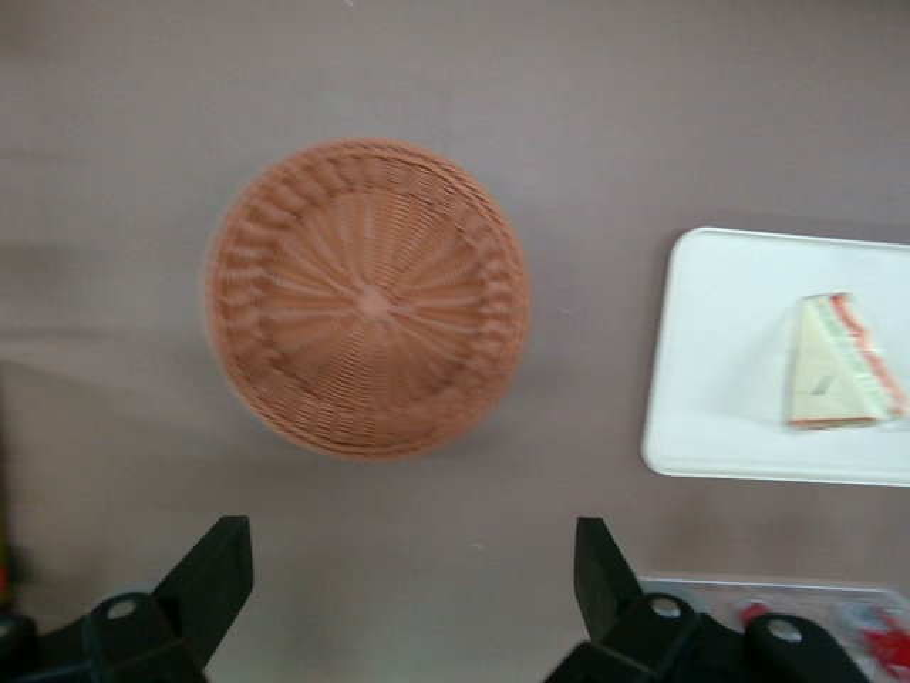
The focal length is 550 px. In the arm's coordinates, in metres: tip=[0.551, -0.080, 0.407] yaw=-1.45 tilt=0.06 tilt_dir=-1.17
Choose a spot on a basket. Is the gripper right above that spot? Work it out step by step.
Basket: pixel (367, 298)
Spot straight below the gripper: (423, 342)
Gap right in the picture: about -0.054 m
Gap up in the picture: about 0.045 m
Picture right, in the arm's axes = (cos(yaw), sin(yaw)) = (cos(-1.45), sin(-1.45)) = (0.121, -0.993)
Picture up, in the arm's axes = (-sin(yaw), cos(yaw)) = (0.993, 0.121)
Move = gap right * picture right + gap up * picture up = -0.054 * (0.121, -0.993) + 0.045 * (0.993, 0.121) = (0.038, 0.059) m
New position = tip + move = (0.551, -0.080) + (0.038, 0.059) = (0.589, -0.021) m
Length of the move = sqrt(0.038^2 + 0.059^2) = 0.070 m
Lined up (within 0.02 m)? 0.070 >= 0.02, so no
